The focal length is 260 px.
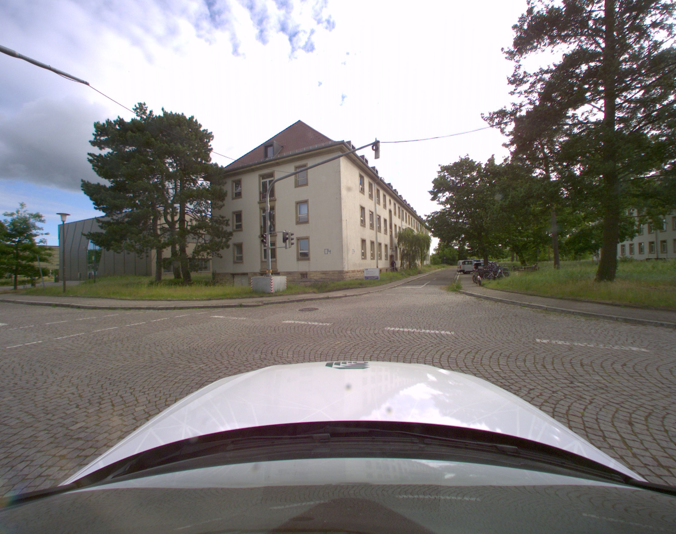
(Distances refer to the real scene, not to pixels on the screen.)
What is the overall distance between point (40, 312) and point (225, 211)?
1963 cm

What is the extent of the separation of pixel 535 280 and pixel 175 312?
51.7 ft

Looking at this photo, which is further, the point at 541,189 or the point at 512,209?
the point at 512,209

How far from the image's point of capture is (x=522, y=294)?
1114 centimetres

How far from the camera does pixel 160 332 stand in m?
6.74

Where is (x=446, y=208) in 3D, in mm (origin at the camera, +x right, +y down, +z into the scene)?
(13058, -6973, 31031)

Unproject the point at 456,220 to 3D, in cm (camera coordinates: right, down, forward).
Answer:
(1304, -503, 2830)

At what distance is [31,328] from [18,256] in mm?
24620

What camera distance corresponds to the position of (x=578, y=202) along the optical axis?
10.5 m

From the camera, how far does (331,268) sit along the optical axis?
23.7m

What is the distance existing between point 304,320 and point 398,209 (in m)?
38.7

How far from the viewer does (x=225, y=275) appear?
29.5 meters

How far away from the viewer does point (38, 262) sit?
23984 millimetres

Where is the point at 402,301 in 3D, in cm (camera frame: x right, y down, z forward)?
(269, 139, 1077)

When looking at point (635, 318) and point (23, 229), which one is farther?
point (23, 229)

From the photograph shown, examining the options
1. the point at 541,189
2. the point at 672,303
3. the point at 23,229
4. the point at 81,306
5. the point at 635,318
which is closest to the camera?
the point at 635,318

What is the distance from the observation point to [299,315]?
27.5 ft

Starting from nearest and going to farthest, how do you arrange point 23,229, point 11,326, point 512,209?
point 11,326, point 512,209, point 23,229

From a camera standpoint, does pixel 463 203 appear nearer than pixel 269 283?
No

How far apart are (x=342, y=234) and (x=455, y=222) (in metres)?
15.0

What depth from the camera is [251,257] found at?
2780 centimetres

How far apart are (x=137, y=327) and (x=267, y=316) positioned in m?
3.52

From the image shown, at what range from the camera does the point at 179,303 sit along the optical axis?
13.0 meters
